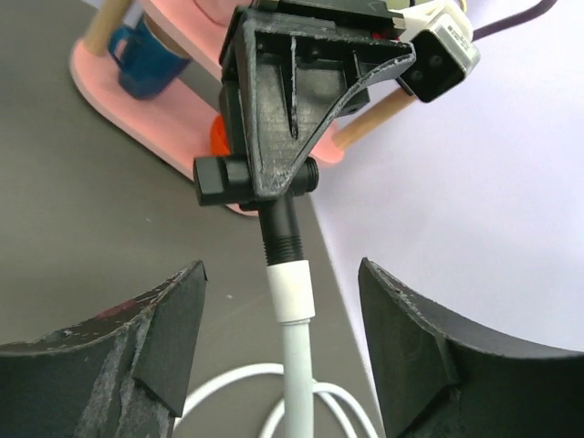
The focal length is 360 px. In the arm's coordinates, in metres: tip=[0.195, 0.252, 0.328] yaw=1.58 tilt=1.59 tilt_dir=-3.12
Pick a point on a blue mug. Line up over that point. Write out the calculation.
Blue mug: pixel (151, 61)
Spot straight below the gripper: (28, 410)
Error right in the image: about -0.061 m (as if seen from straight overhead; perspective puts the point's pixel right of the landing spot)
Error up in the image: about 0.397 m
Image right, in the arm's axes = (cos(yaw), sin(yaw)) = (cos(1.58), sin(1.58)) = (-0.009, 1.000)
Image up, in the arm's axes = (-sin(yaw), cos(yaw)) = (-1.000, -0.009)
Move = error right * image right + error up * image up = -0.061 * (-0.009, 1.000) + 0.397 * (-1.000, -0.009) = (-0.396, -0.065) m
Goal = tip + move = (0.195, 0.252) + (-0.396, -0.065) = (-0.201, 0.187) m
Length of the move = sqrt((-0.396)^2 + (-0.065)^2) = 0.401 m
Lined up to begin with (within 0.02 m)? 0.401 >= 0.02, so no
